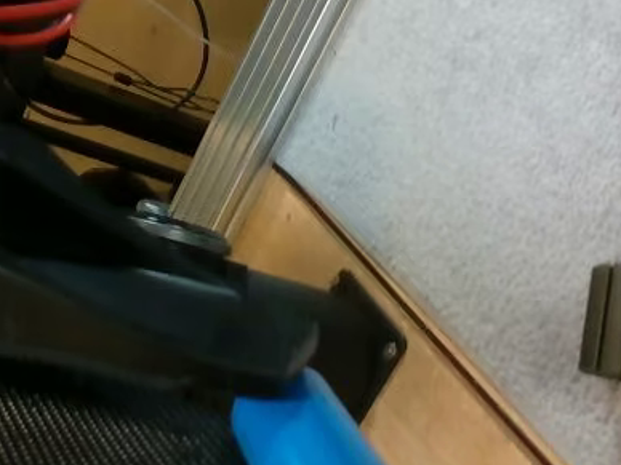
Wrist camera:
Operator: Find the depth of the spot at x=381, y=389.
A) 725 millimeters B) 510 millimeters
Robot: B) 510 millimeters
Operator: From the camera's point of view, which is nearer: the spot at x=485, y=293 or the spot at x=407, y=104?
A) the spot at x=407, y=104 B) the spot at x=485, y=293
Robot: B) the spot at x=485, y=293
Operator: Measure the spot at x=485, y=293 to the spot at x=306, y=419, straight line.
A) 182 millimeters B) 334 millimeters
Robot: B) 334 millimeters
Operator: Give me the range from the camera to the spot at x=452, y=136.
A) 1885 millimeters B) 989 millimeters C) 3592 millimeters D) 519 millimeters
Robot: D) 519 millimeters
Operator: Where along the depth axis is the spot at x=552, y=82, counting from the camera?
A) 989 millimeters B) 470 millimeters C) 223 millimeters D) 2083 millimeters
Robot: B) 470 millimeters
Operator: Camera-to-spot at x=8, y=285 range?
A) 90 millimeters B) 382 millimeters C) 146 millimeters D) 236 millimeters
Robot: C) 146 millimeters
